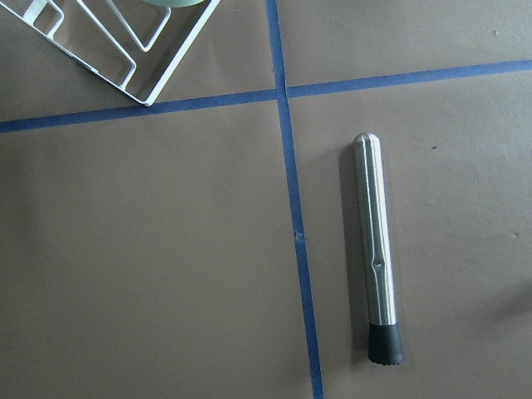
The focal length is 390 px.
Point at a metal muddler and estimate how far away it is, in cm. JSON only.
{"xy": [385, 337], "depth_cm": 34.7}
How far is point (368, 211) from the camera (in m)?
0.350
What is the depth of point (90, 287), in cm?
35.6
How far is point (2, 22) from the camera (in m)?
0.346
